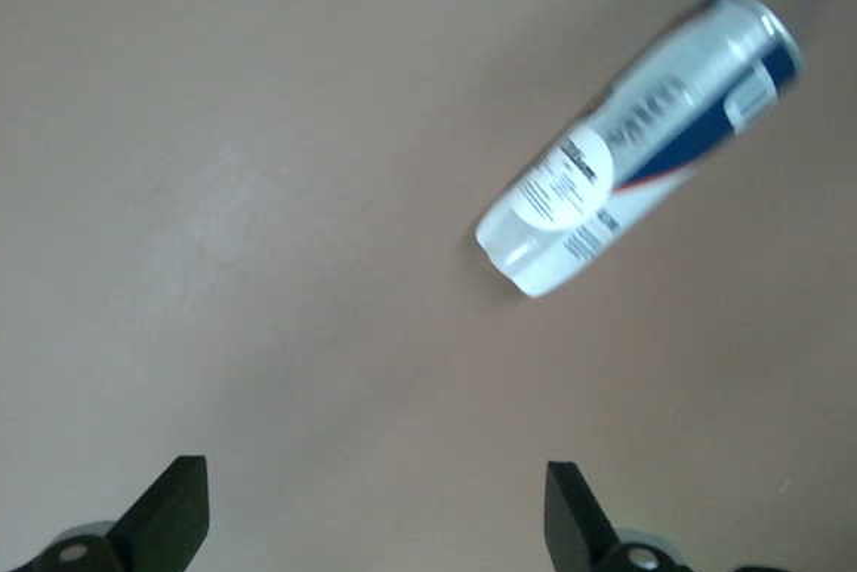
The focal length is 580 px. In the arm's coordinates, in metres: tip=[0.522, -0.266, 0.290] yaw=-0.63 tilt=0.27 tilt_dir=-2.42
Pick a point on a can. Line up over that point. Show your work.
Can: pixel (723, 62)
Spot straight below the gripper: (421, 224)
Gap right in the image ≈ 0.177 m
Gap up in the image ≈ 0.113 m
Image right, in the arm's axes = (cos(yaw), sin(yaw)) = (cos(-0.63), sin(-0.63)) = (0.808, -0.589)
Image up, in the arm's axes = (-sin(yaw), cos(yaw)) = (0.589, 0.808)
Move = gap right * image right + gap up * image up = 0.177 * (0.808, -0.589) + 0.113 * (0.589, 0.808) = (0.210, -0.013) m
Target = tip + move = (0.522, -0.266) + (0.210, -0.013) = (0.732, -0.279) m
Distance to move = sqrt(0.210^2 + (-0.013)^2) = 0.210 m
Lined up to begin with (within 0.02 m)? 0.210 >= 0.02, so no
